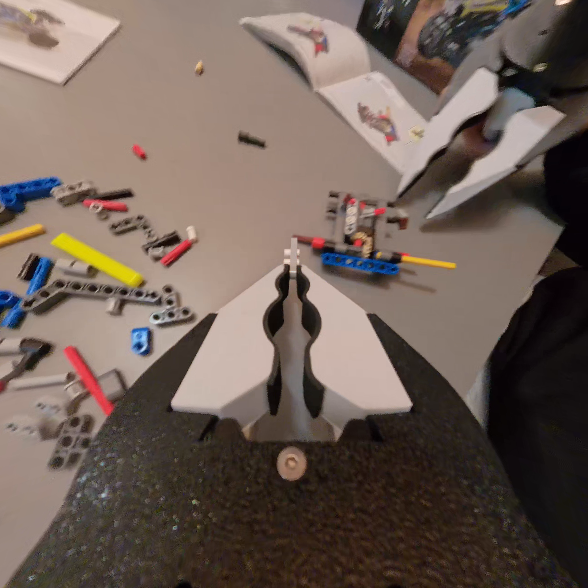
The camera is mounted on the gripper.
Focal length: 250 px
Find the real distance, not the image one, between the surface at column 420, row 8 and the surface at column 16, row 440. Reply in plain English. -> Measured in 3D, the distance from the surface at column 420, row 8 to the surface at column 16, row 440 is 514 mm.
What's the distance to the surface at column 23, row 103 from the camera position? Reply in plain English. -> The surface at column 23, row 103 sits 183 mm from the camera.
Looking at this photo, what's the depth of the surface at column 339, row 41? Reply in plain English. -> The z-distance from the camera to the surface at column 339, row 41 is 285 mm.
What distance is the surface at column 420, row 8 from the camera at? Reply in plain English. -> The surface at column 420, row 8 lies at roughly 286 mm from the camera.
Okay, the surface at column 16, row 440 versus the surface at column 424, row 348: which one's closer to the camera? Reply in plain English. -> Between the surface at column 424, row 348 and the surface at column 16, row 440, the nearer to the camera turns out to be the surface at column 16, row 440.
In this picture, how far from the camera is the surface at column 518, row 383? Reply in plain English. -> From the viewpoint of this photo, the surface at column 518, row 383 is 198 mm away.
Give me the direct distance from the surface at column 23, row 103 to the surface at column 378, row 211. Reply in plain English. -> Measured in 3D, the distance from the surface at column 23, row 103 to the surface at column 378, row 211 is 277 mm.
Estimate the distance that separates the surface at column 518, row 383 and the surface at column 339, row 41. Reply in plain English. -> Straight-line distance, the surface at column 518, row 383 to the surface at column 339, row 41: 395 mm.
